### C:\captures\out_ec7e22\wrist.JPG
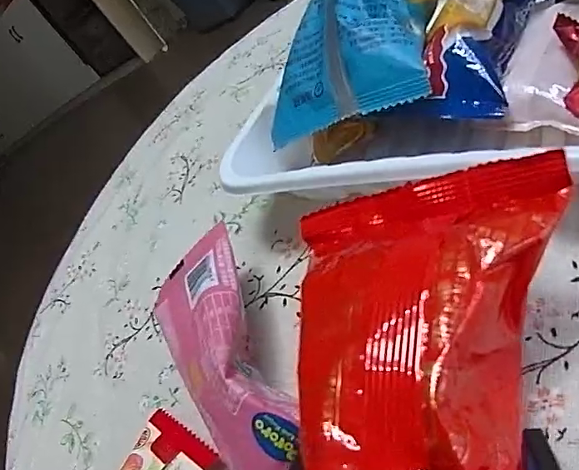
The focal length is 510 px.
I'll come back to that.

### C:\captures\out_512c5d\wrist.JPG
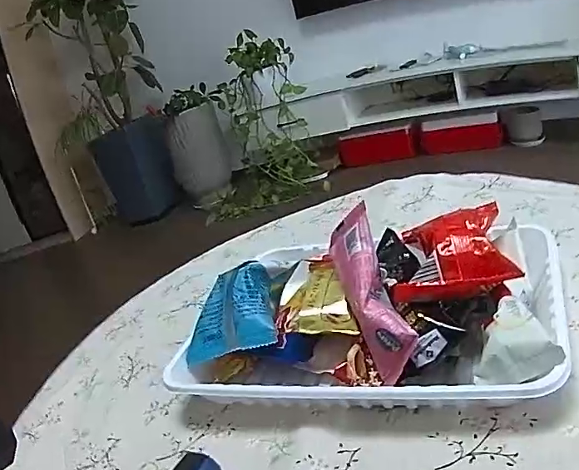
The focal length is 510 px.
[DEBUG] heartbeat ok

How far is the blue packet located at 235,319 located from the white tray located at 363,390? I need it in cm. about 11.4 centimeters
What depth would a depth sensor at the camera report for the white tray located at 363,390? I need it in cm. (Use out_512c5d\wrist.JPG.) about 27.6 centimeters
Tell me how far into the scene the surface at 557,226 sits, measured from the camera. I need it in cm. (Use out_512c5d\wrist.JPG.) about 42.6 centimeters
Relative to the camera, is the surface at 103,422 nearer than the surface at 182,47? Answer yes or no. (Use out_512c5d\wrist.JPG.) yes
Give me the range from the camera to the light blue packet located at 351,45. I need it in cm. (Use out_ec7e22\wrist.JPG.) about 18.3 centimeters
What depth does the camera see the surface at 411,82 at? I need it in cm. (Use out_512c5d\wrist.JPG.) about 237.5 centimeters
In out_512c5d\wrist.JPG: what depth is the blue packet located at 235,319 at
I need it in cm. about 35.2 centimeters
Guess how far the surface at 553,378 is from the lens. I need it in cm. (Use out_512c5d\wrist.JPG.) about 23.1 centimeters
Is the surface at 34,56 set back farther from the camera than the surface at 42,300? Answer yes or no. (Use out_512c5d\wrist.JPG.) yes
